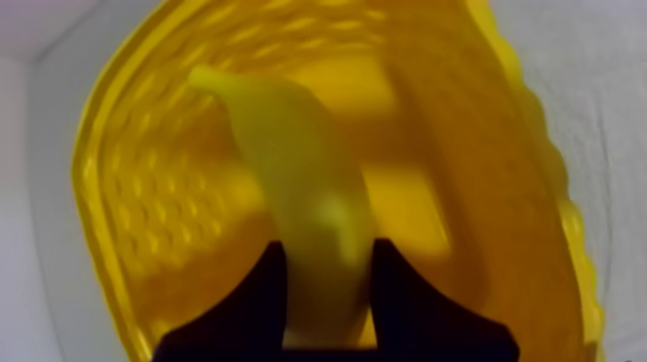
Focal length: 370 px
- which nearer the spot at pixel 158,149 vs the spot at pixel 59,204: The spot at pixel 158,149
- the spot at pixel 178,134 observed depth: 0.201 m
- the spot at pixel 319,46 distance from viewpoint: 0.201 m
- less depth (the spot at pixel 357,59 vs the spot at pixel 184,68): The spot at pixel 184,68
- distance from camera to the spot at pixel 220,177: 0.227 m
